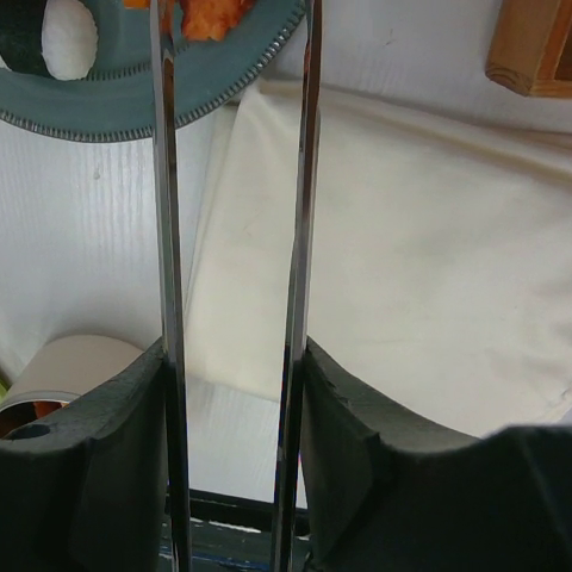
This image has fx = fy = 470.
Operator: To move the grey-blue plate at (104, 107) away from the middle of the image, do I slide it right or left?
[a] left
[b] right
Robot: [a] left
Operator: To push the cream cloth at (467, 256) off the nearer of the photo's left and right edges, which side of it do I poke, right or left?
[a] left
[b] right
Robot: [a] left
